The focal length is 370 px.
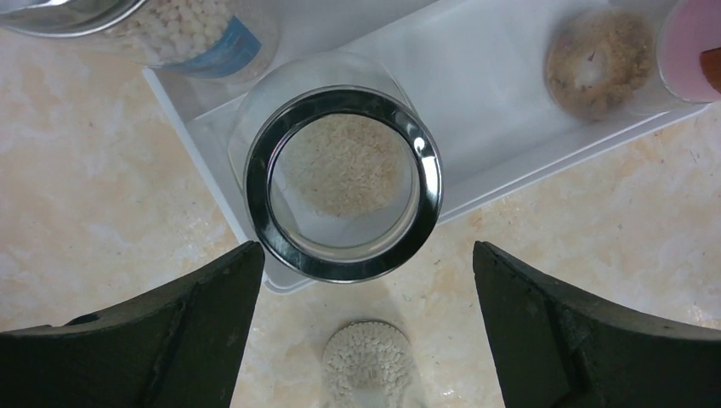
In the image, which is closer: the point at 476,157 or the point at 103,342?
the point at 103,342

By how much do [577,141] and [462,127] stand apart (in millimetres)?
69

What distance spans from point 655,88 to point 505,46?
0.084m

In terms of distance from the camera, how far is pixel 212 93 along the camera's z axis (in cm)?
21.5

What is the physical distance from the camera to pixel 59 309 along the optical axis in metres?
0.240

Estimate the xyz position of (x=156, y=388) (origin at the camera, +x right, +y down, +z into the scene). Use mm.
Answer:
(-43, 38, 74)

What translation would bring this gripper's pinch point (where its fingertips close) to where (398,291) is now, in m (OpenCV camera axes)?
(0.022, 0.041, 0.106)

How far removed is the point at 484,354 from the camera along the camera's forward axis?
273 millimetres

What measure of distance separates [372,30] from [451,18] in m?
0.047

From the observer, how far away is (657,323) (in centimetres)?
7.2

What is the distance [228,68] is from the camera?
6.39 inches

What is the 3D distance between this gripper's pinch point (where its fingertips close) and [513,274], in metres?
0.059

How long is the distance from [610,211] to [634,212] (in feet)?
0.062

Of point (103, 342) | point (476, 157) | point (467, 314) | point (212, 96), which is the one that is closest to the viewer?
point (103, 342)

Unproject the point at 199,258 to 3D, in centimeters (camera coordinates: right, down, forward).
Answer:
(-10.9, 3.6, 23.9)

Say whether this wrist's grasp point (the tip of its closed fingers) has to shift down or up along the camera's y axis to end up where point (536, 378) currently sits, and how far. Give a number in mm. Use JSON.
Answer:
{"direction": "down", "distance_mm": 26}

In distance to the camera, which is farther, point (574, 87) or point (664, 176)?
point (664, 176)

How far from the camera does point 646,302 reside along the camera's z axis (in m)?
0.273

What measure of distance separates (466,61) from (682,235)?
205mm

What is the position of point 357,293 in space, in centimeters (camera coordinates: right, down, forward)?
(-0.6, 6.2, 25.4)

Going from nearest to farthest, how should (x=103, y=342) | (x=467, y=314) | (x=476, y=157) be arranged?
(x=103, y=342) < (x=476, y=157) < (x=467, y=314)

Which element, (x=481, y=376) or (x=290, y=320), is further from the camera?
(x=481, y=376)

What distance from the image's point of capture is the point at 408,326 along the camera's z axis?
10.34 inches

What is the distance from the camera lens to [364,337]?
24.0cm

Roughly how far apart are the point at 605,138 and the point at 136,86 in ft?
0.880

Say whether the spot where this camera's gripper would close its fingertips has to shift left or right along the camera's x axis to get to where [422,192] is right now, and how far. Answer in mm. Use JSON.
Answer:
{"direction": "right", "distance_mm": 19}

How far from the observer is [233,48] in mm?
144
